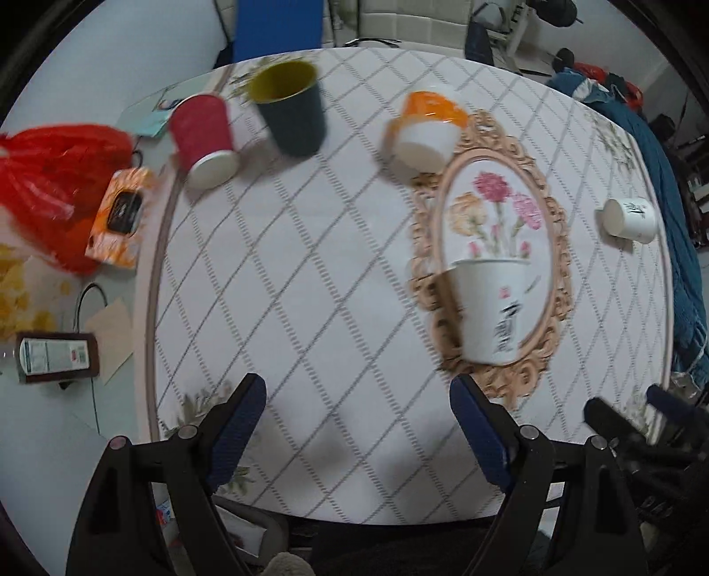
what depth is pixel (213, 367) at
Round it.
Answer:
Approx. 27 centimeters.
How far away does the red cup sit from the point where this was shot? Round it. If it isn't there, say "none".
Answer:
Approx. 24 centimeters.
